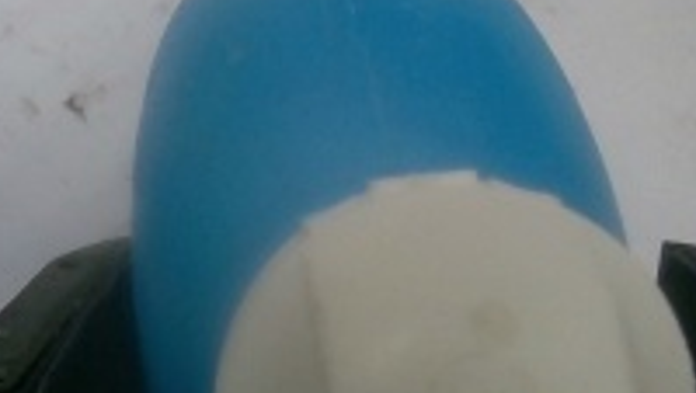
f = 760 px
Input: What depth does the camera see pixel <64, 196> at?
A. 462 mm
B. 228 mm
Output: B.
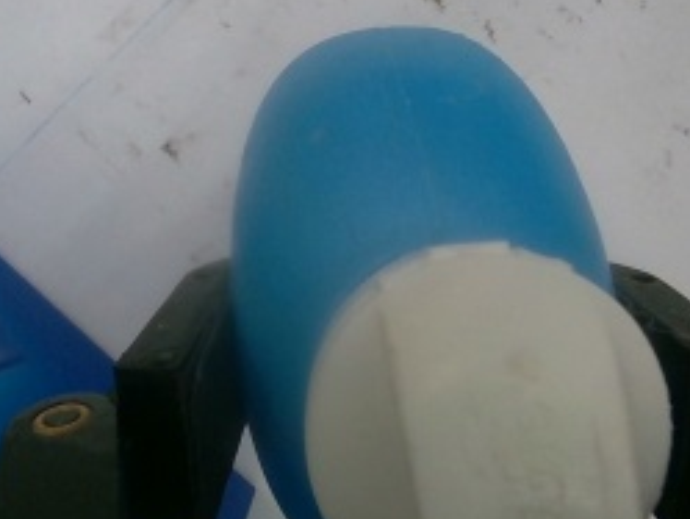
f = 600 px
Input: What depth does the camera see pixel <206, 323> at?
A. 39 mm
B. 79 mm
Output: B.
